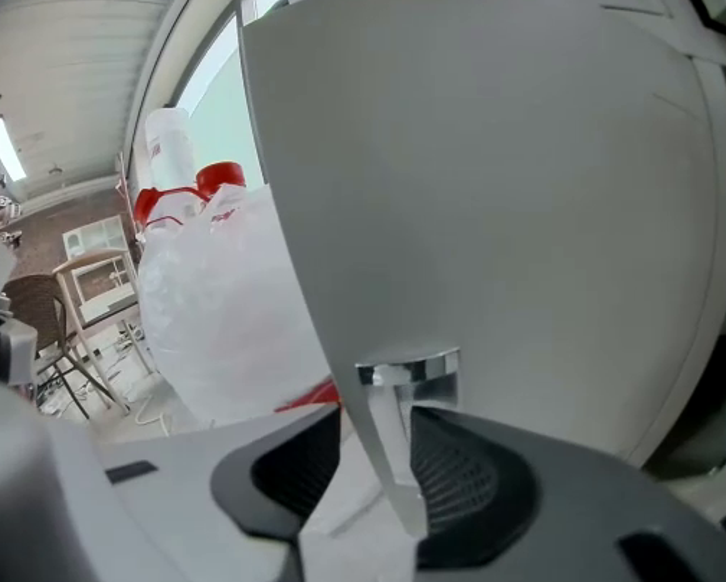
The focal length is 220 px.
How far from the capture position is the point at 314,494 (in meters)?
0.075

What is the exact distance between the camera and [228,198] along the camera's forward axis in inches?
6.76

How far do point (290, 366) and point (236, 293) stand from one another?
0.277 feet

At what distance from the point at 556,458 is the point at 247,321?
21.5 centimetres

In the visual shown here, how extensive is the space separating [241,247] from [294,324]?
0.285ft

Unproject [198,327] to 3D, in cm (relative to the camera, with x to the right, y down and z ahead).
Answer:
(-14.3, 3.0, 16.6)

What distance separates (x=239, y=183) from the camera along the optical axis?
0.250m

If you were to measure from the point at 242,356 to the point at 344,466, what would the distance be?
205 mm

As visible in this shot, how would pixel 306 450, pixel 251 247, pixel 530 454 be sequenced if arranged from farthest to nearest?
pixel 251 247 → pixel 306 450 → pixel 530 454

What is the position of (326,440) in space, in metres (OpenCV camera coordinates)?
(-0.019, 0.073, 0.094)

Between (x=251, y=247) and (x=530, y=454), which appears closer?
(x=530, y=454)

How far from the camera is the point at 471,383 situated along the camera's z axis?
0.092 m

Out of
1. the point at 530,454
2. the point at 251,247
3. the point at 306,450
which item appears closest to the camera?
the point at 530,454

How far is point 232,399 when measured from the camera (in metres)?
0.182

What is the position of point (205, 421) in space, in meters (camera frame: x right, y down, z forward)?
(-0.178, 0.140, 0.193)

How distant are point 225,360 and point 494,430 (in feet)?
0.678

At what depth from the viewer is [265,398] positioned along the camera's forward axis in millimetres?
191

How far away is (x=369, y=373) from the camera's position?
0.309ft

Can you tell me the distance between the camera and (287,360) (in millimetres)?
201

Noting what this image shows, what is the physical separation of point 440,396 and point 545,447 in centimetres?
5.6

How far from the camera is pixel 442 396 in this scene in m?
0.096

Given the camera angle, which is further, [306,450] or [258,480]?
[306,450]
